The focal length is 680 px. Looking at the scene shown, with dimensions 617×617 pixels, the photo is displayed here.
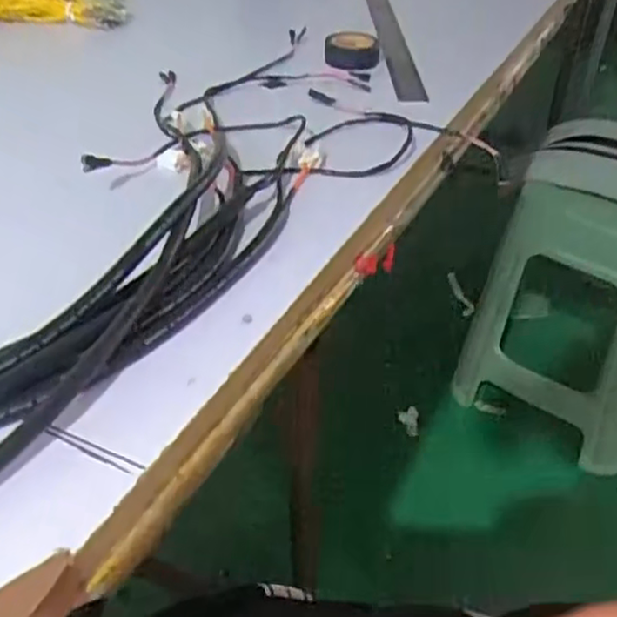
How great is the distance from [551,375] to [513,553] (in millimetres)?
390

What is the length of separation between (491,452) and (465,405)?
101 millimetres

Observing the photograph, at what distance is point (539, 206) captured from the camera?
3.490 ft

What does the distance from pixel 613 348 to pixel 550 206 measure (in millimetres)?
264

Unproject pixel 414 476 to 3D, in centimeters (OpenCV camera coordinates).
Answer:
(20.7, 32.7, 131.9)

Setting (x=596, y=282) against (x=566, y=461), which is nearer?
(x=596, y=282)

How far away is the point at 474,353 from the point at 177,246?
3.202ft

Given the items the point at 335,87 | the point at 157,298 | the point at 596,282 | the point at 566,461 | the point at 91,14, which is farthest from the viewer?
the point at 566,461

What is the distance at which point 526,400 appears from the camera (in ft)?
4.01

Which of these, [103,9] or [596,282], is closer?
[103,9]

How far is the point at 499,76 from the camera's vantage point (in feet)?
1.92

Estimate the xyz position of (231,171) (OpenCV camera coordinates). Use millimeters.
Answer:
(-50, -89, 441)

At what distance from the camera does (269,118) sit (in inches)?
19.55

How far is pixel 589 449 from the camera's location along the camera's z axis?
1215 millimetres

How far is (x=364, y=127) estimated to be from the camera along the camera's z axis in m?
0.49

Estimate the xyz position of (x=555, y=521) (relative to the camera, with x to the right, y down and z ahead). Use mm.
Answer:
(479, 413, 1297)

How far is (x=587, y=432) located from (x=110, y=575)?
1125 millimetres

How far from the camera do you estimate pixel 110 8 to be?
2.204 feet

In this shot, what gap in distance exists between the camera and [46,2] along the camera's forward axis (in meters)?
0.68

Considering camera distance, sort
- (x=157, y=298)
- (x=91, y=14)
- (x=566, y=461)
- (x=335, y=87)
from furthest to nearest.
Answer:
(x=566, y=461)
(x=91, y=14)
(x=335, y=87)
(x=157, y=298)

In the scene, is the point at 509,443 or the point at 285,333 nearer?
the point at 285,333

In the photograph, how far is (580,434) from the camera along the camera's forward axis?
120.9 centimetres

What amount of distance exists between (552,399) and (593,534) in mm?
319
